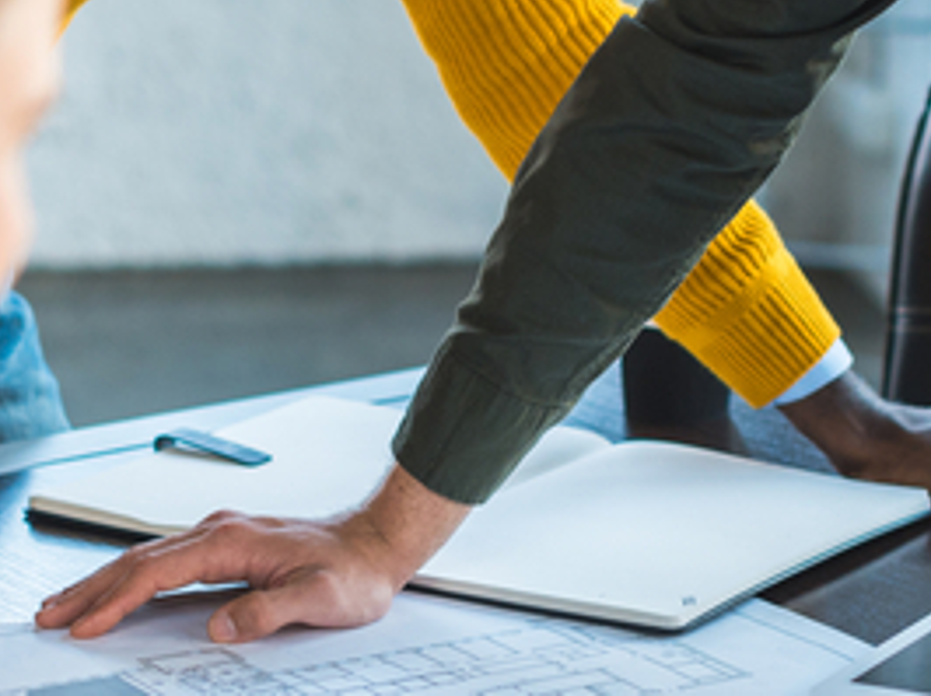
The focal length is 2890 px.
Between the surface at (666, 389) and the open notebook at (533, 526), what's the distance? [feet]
1.1 feet
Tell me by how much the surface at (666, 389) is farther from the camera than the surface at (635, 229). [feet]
1.2 feet
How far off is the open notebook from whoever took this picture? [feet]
4.4 feet
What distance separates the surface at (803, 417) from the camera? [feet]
5.1 feet
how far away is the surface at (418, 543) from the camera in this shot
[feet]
4.2 feet
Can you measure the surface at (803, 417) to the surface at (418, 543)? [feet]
1.2 feet
